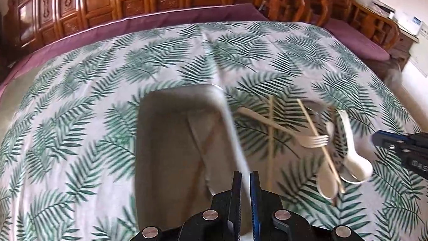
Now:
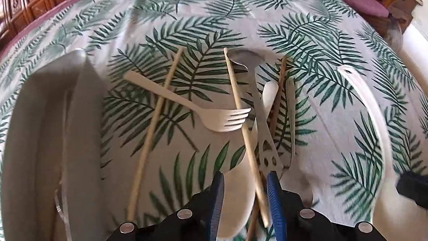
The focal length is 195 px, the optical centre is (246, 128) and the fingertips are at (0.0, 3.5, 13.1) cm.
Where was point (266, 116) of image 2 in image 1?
[331, 140]
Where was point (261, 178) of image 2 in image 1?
[336, 171]
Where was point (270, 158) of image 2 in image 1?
[338, 161]
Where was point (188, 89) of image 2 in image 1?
[284, 124]
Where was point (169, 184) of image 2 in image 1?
[288, 177]
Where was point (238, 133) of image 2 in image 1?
[319, 148]
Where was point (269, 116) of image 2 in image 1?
[331, 140]
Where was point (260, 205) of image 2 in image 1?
[339, 185]
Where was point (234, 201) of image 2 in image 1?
[325, 182]
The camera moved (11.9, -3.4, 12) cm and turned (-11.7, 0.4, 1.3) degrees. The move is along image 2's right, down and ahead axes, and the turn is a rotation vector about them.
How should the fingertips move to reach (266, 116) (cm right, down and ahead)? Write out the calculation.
Match in image 1: (331, 140)
Lens distortion: too large to triangulate
Depth by eye ≈ 17.5 cm
Right of the camera = (x - centre x) × depth / focal length = (266 - 246) × 17.5 / 195 = 1.8 cm
Down from the camera = (y - centre y) × depth / focal length = (116 - 128) × 17.5 / 195 = -1.1 cm
From the fingertips = (right, down, depth) - fingertips = (1.8, -1.1, 17.5) - (0.0, 3.5, 13.1) = (1.8, -4.6, 4.4) cm
Would the fingertips close on that exact spot? no
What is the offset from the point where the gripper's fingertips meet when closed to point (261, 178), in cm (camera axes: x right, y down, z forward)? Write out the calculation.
Match in image 1: (336, 171)
Lens distortion: too large to triangulate
Depth by eye ≈ 14.6 cm
Right of the camera ≈ 1.1 cm
Down from the camera ≈ 3.9 cm
From the fingertips = (right, down, depth) - fingertips = (1.1, 3.9, 14.6) - (0.0, 3.5, 13.1) = (1.1, 0.4, 1.5) cm
Would the fingertips close on that exact spot? maybe
